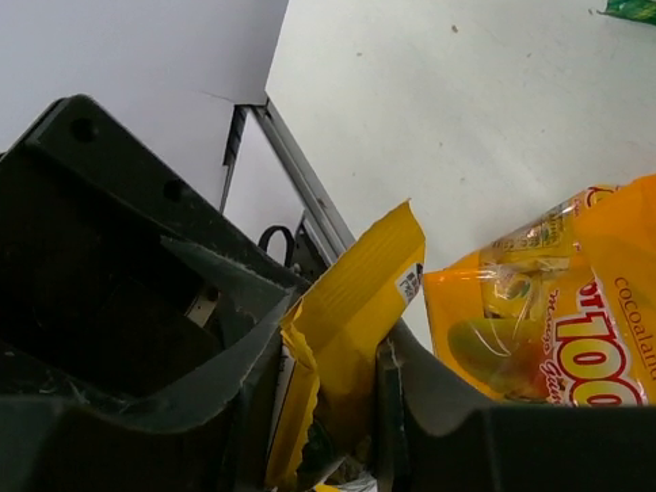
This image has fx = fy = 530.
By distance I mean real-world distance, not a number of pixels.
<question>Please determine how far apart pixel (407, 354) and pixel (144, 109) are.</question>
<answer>about 63.6 cm</answer>
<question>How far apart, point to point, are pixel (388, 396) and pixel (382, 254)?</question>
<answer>about 3.6 cm</answer>
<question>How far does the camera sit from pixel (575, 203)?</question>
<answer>about 25.7 cm</answer>
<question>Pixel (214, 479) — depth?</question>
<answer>about 6.3 cm</answer>
